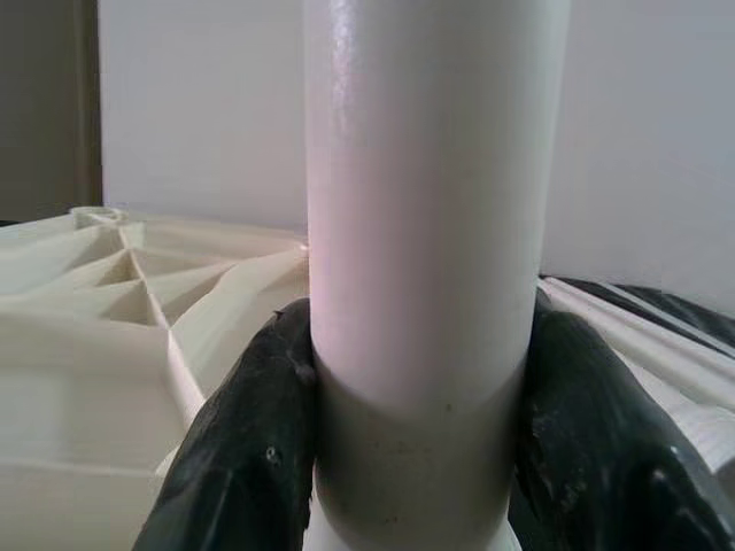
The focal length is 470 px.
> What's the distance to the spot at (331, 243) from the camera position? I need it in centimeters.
Its depth is about 6.6 centimetres.
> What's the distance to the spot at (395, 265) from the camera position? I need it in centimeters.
Its depth is about 6.1 centimetres.
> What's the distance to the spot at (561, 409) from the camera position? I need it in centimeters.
Its depth is about 6.1 centimetres.
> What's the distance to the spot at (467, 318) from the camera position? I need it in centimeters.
Its depth is about 6.2 centimetres.
